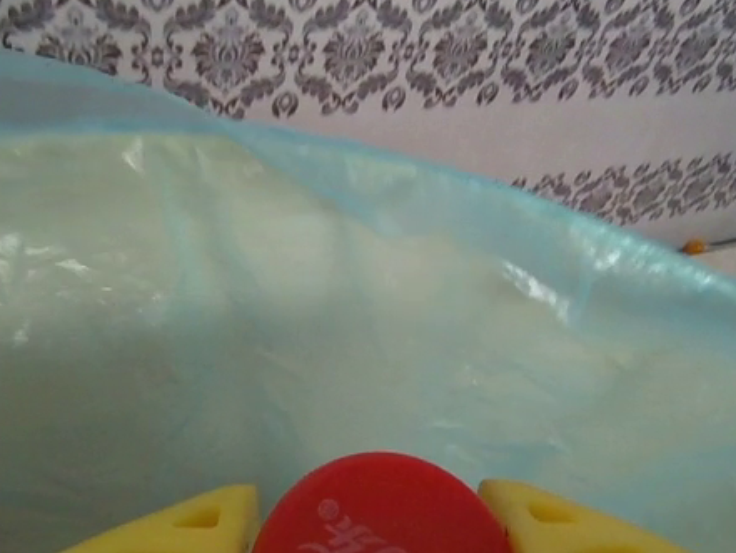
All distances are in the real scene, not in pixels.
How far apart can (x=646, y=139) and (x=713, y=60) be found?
0.212ft

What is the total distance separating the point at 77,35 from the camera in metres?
0.25

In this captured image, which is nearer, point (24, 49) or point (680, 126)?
point (24, 49)

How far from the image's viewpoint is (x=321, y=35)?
0.29 metres

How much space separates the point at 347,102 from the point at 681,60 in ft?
0.75

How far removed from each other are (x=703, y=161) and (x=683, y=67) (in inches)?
5.17

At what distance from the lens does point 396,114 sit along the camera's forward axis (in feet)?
1.15

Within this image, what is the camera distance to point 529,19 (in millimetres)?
336

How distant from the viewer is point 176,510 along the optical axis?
0.271 feet

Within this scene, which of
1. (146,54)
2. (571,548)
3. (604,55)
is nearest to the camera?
(571,548)

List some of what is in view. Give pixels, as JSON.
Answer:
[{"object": "blue-green bag", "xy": [344, 313]}]

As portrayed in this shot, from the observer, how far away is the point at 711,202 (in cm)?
59.1

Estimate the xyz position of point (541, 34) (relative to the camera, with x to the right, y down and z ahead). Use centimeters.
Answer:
(9.2, -12.8, 34.8)

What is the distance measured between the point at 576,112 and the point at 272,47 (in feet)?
0.70

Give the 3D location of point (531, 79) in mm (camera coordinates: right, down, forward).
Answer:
(92, -111, 372)

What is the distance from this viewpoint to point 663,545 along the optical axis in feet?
0.24

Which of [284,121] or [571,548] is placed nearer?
[571,548]

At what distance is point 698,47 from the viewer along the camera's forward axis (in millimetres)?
410
